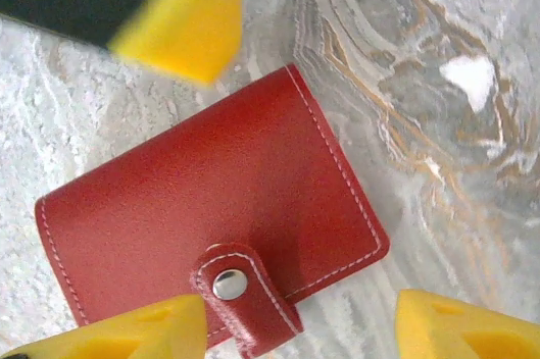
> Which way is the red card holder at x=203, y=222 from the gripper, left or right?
left
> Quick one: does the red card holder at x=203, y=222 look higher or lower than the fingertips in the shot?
higher
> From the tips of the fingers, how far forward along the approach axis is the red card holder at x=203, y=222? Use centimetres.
4.1
